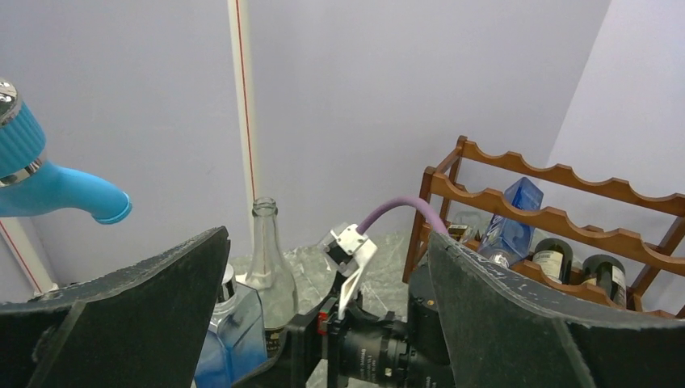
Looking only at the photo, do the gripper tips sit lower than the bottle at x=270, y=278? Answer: no
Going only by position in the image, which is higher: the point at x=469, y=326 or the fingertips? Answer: the fingertips
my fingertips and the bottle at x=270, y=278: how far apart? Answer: 36.2 cm
